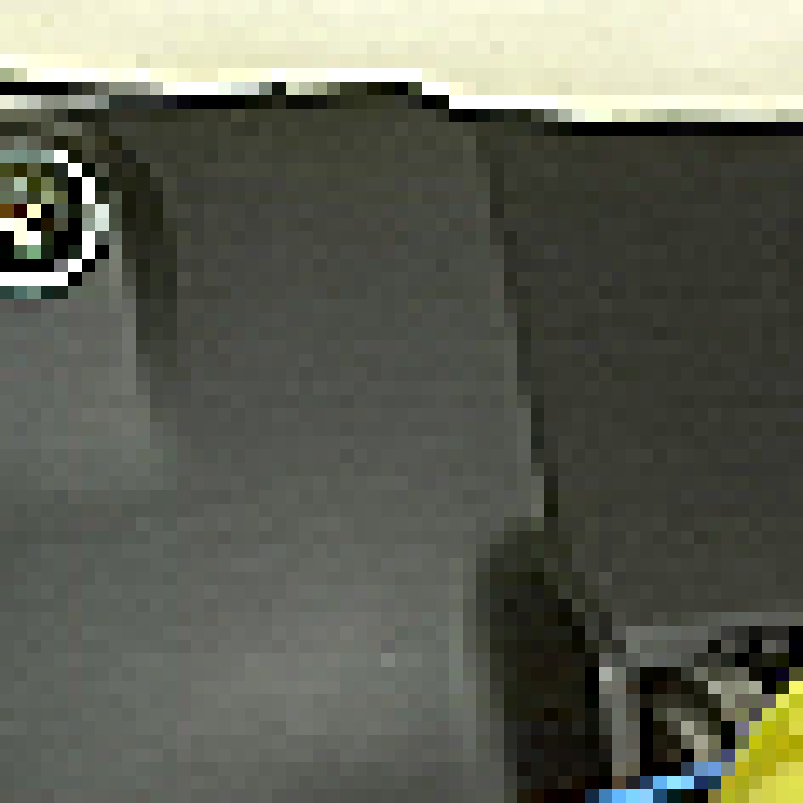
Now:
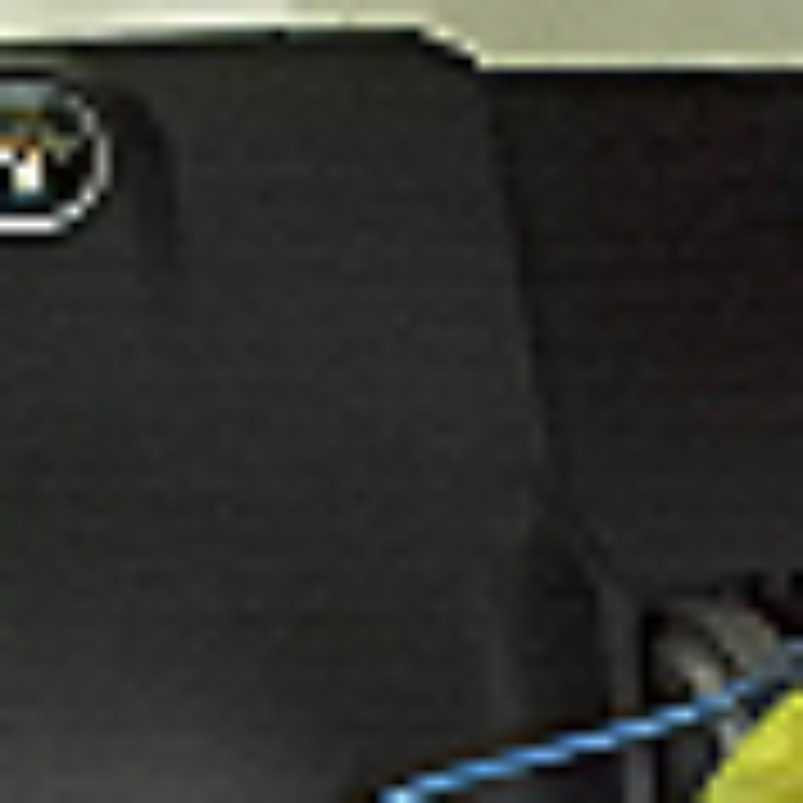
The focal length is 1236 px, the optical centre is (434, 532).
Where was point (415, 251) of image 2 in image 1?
[410, 306]
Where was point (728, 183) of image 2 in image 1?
[724, 233]
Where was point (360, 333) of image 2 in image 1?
[355, 388]
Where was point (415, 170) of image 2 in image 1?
[410, 224]
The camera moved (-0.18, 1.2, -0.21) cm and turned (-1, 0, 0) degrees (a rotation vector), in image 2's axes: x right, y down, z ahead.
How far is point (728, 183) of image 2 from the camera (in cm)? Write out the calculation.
Same point in image 1: (724, 233)
Lens distortion: small
With the camera's turn undone = (724, 233) rotated by (1, 0, 0) degrees = (725, 210)
Shift in y = 210 - 183 = 27 px
Pixels from centre = 210 - 532 = -322 px
Depth = (focal length · move down - pixels from centre · move ahead) / shift = (1236 · 1.2 - (-322) · (-0.21)) / 27 = (1483.2 - 67.62) / 27 = 1415.58 / 27 = 52.4 cm
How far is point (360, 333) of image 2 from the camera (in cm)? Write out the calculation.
Same point in image 1: (355, 388)
Lens distortion: small
With the camera's turn undone = (355, 388) rotated by (1, 0, 0) degrees = (355, 366)
Shift in y = 366 - 333 = 33 px
Pixels from centre = 366 - 532 = -166 px
Depth = (focal length · move down - pixels from centre · move ahead) / shift = (1236 · 1.2 - (-166) · (-0.21)) / 33 = (1483.2 - 34.86) / 33 = 1448.34 / 33 = 43.9 cm
